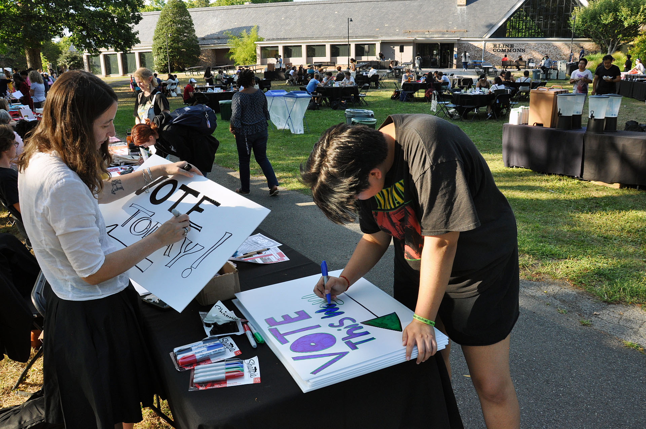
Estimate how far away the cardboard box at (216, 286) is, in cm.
176.3
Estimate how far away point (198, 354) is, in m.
1.405
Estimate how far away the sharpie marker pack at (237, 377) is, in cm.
131.8
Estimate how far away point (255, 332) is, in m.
1.525
